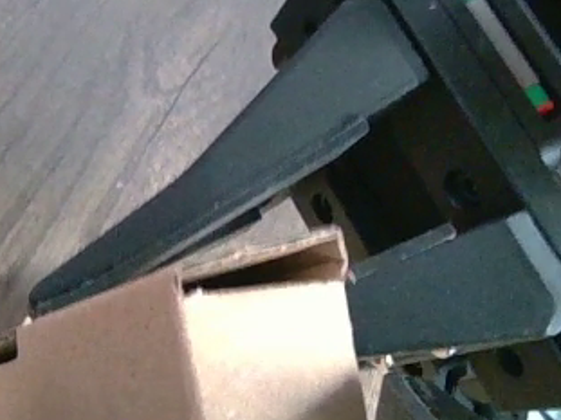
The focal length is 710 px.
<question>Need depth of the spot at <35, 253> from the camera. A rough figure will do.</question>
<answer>210 millimetres.</answer>
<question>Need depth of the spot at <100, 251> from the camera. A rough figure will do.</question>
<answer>117 millimetres.</answer>
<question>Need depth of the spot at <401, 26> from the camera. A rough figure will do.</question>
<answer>127 millimetres.</answer>
